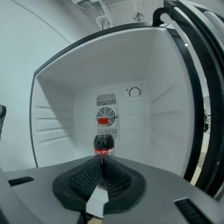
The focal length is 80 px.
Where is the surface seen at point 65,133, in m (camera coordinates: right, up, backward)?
(-0.208, -0.097, -0.298)

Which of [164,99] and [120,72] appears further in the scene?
[120,72]

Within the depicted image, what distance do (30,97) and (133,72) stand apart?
1.151ft

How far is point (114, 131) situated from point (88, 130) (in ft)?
0.417

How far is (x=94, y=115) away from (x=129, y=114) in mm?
148

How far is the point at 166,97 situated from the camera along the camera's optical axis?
0.136 meters

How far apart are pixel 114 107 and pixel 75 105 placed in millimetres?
198

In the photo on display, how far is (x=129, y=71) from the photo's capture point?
9.35 inches

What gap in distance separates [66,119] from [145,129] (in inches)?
13.35

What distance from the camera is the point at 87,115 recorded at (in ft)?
1.142

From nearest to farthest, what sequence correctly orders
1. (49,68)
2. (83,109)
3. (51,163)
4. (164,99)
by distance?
1. (164,99)
2. (49,68)
3. (51,163)
4. (83,109)

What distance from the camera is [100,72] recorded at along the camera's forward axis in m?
0.234

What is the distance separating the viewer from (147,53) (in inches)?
6.15

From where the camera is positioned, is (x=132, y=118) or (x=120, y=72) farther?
(x=132, y=118)

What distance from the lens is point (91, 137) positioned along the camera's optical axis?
1.110 feet

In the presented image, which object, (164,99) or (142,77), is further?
(142,77)

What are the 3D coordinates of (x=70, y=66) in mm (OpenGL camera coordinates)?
(-112, 132, -183)

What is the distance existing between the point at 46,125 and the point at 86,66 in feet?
0.795

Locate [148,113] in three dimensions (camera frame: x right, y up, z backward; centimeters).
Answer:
(13.6, -0.4, -28.3)

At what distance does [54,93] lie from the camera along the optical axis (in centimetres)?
25.5

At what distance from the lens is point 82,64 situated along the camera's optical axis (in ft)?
0.605

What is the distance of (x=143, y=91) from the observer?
0.291 meters

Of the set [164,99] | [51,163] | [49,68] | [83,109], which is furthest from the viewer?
[83,109]
